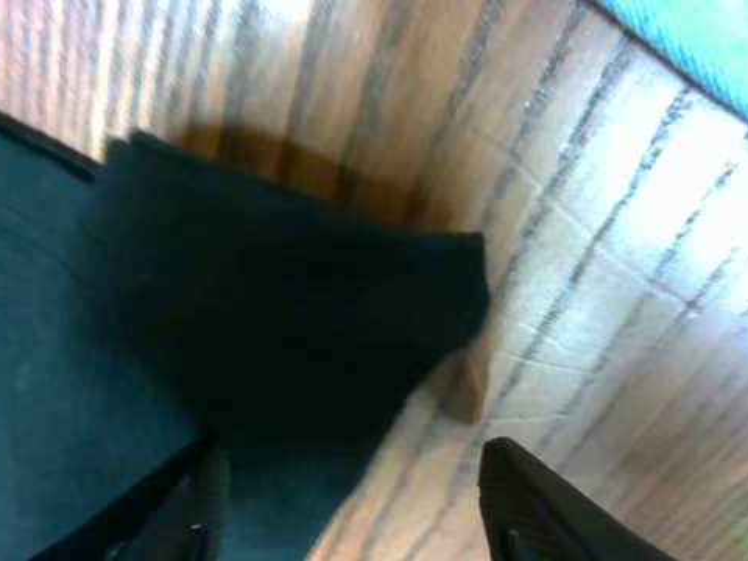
To move the grey garment at (16, 421) farther from the frame's centre, would a left or right pan of the camera help?
a. right b. left
Answer: a. right
Suppose the image is mirrored so that its left and right trade places. Is the grey garment at (16, 421) then on the right or left side?
a. left b. right
Answer: b. right
